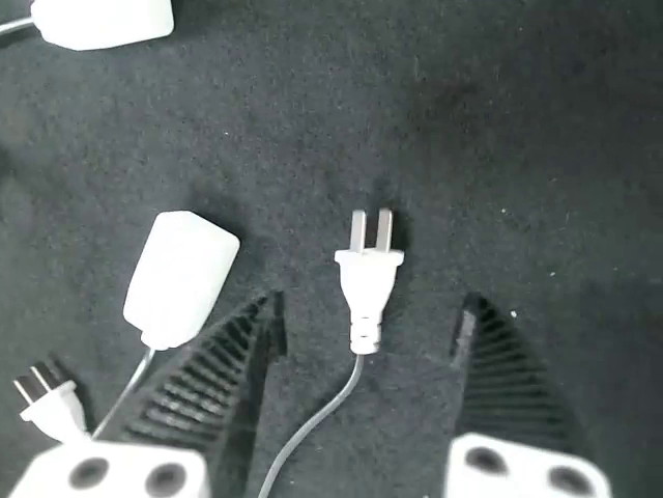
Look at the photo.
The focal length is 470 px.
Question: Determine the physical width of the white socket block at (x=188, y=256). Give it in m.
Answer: About 0.033 m.

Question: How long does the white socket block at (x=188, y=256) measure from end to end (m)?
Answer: About 0.058 m.

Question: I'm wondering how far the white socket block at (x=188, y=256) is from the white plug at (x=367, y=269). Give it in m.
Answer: About 0.068 m.

